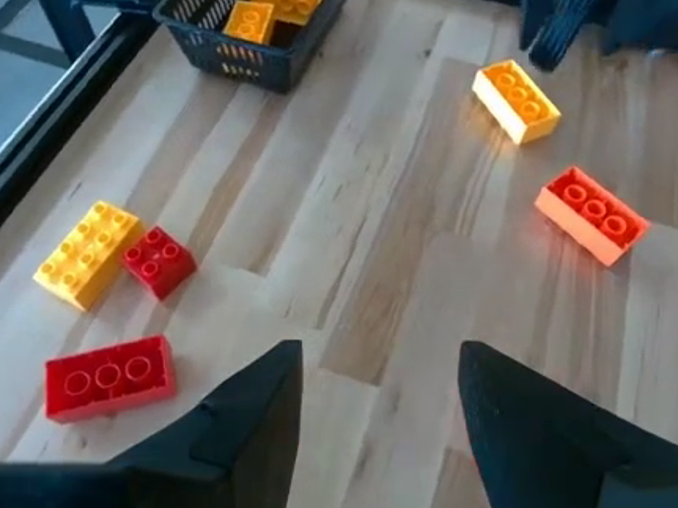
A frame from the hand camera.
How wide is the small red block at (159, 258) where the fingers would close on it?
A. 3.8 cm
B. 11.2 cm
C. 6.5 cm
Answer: A
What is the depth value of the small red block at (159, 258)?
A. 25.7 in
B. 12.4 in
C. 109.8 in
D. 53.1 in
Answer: B
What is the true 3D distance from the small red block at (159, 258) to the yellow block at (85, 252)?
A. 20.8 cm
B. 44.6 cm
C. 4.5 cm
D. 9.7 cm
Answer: C
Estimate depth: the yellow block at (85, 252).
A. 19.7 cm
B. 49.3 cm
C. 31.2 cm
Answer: C
